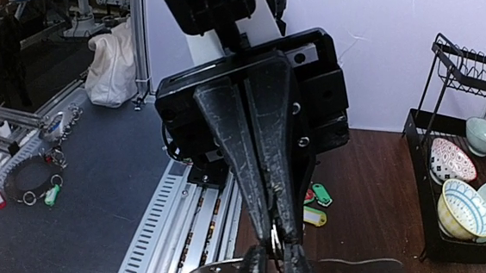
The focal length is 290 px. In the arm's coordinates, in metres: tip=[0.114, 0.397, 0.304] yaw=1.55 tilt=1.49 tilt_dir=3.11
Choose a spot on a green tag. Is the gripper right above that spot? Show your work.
Green tag: pixel (324, 201)
Where the gripper would land: (274, 256)
Gap right in the image ≈ 0.117 m
Gap up in the image ≈ 0.290 m
Image right, in the arm's axes = (cos(yaw), sin(yaw)) = (cos(1.55), sin(1.55)) = (0.021, 1.000)
Image up, in the arm's axes = (-sin(yaw), cos(yaw)) = (-1.000, 0.021)
Move = gap right × image right + gap up × image up = 0.117 × (0.021, 1.000) + 0.290 × (-1.000, 0.021) = (-0.288, 0.123) m
New position = tip + move = (0.114, 0.397) + (-0.288, 0.123) = (-0.174, 0.520) m
Distance to move = √((-0.288)² + 0.123²) = 0.313 m
Lined up (within 0.02 m)? 0.313 ≥ 0.02, so no
